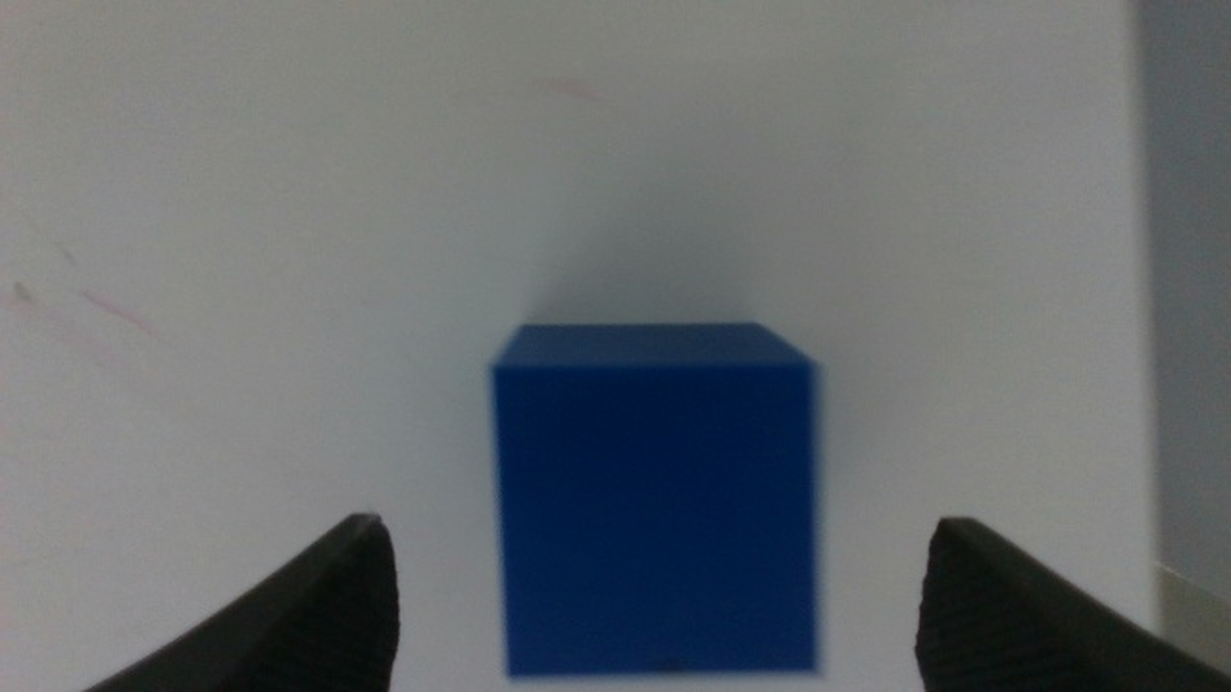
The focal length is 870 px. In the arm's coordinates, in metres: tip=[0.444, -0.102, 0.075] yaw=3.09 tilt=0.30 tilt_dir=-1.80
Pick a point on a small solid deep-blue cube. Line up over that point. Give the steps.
Small solid deep-blue cube: at (656, 412)
Going straight down, the gripper lands at: (648, 557)
Gap right in the image ~ 0.001 m
Gap up in the image ~ 0.022 m
Image right, in the arm's axes = (cos(yaw), sin(yaw)) = (cos(3.09), sin(3.09)) = (-0.999, 0.052)
Image up, in the arm's axes = (-sin(yaw), cos(yaw)) = (-0.052, -0.999)
Move = gap right * image right + gap up * image up = 0.001 * (-0.999, 0.052) + 0.022 * (-0.052, -0.999) = (-0.002, -0.022) m
Goal = tip + move = (0.444, -0.102) + (-0.002, -0.022) = (0.442, -0.124) m
Distance to move = sqrt((-0.002)**2 + (-0.022)**2) = 0.022 m
Lined up already (within 0.02 m)? 0.022 >= 0.02, so no
